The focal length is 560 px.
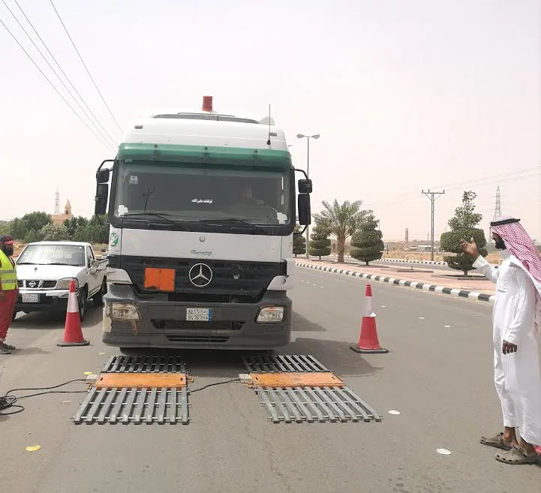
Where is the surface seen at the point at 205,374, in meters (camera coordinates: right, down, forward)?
(-0.74, 1.46, 6.36)

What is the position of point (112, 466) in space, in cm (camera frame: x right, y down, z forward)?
(-105, 146, 372)

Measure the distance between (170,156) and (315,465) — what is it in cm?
419

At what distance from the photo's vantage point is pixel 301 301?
1527 cm

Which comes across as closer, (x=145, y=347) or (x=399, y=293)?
(x=145, y=347)

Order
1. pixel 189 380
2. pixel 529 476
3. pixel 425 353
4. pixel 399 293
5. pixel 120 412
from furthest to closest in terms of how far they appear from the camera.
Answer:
pixel 399 293, pixel 425 353, pixel 189 380, pixel 120 412, pixel 529 476

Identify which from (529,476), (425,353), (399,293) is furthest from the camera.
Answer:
(399,293)

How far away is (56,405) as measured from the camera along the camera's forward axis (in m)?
5.11

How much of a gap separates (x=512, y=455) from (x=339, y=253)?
40797mm

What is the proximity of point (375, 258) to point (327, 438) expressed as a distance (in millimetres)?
33645

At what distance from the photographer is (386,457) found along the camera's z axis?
13.1 feet

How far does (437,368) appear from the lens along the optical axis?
23.5 ft

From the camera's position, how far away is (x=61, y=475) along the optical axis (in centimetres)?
356

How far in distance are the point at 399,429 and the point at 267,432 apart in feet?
3.61

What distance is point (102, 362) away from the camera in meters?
7.07

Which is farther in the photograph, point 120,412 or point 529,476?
point 120,412

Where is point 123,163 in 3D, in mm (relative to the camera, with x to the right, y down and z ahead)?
(-1772, -994, 6727)

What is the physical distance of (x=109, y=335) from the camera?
6555 mm

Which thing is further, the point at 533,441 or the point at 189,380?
the point at 189,380

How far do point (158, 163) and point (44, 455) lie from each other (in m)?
3.75

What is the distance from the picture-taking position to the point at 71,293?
8188 mm

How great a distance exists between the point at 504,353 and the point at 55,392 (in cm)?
420

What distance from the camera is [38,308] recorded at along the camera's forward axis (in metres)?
10.0
